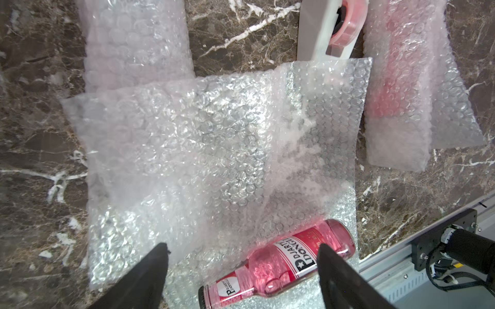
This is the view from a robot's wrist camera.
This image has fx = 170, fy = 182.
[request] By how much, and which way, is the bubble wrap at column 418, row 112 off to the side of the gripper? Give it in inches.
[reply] right: 8.7 inches
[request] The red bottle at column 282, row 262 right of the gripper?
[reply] yes
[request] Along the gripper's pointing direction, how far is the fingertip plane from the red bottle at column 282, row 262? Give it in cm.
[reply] about 6.5 centimeters
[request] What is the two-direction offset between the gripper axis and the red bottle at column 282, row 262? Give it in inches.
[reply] right: 1.9 inches, down: 4.3 inches
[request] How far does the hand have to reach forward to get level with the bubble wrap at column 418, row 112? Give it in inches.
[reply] about 6.0 inches
